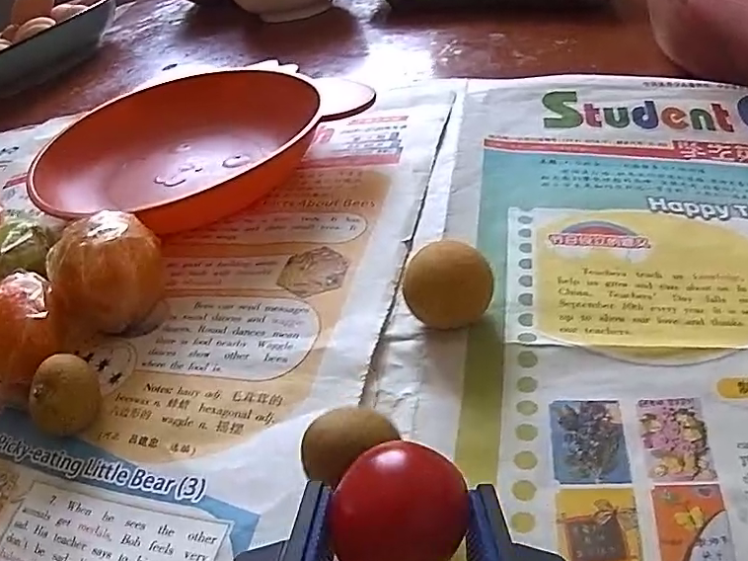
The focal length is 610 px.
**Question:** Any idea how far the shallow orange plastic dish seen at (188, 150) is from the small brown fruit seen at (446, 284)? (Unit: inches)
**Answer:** The distance is about 7.2 in.

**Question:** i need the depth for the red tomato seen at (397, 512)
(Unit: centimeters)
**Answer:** Around 10.7 cm.

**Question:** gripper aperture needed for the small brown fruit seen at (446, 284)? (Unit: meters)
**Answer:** About 0.026 m across.

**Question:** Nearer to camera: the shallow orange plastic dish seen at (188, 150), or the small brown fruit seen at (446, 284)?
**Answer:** The small brown fruit sits closer.

